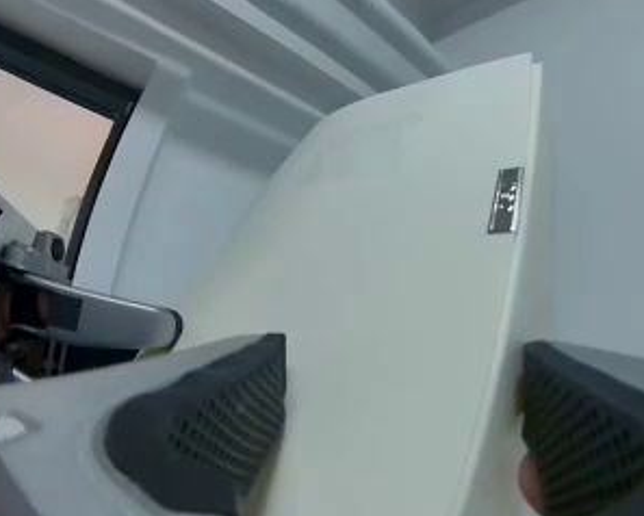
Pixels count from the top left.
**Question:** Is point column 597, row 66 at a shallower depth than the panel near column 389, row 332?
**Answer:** No.

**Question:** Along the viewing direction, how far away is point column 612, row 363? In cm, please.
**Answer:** 6.3 cm from the camera.

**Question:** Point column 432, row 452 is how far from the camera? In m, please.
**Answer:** Somewhere near 0.078 m.

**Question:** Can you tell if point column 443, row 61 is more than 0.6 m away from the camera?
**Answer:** Yes.

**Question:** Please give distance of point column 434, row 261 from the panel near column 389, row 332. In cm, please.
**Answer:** That's roughly 2.8 cm.

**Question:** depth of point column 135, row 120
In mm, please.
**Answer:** 965 mm from the camera.

